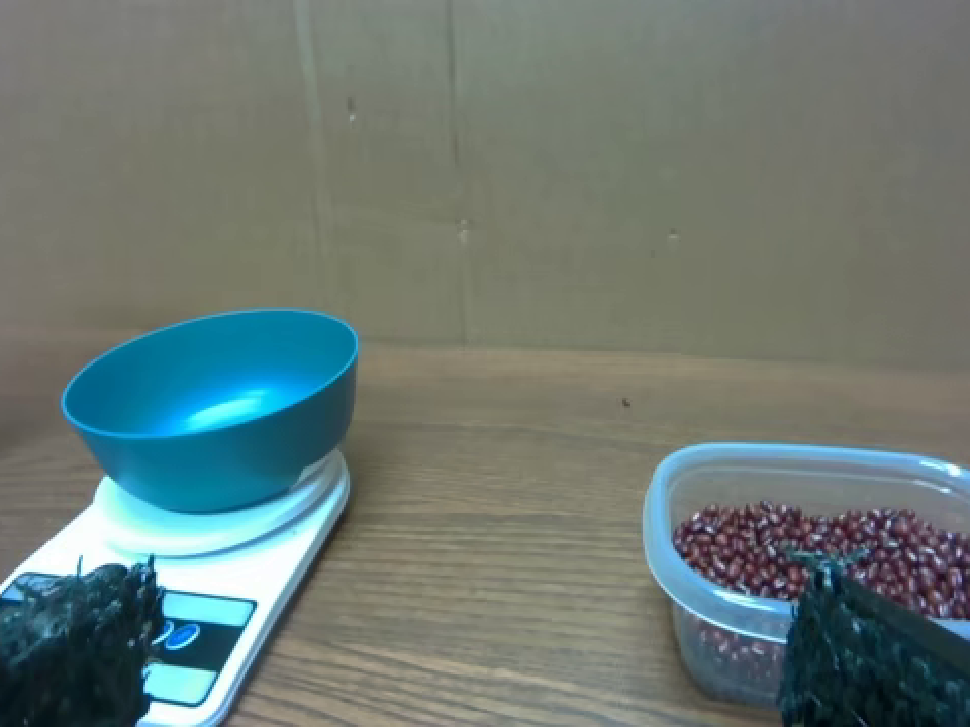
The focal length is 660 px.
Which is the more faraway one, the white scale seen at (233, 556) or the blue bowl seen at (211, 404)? The blue bowl
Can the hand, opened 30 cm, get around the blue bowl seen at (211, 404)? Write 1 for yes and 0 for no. 1
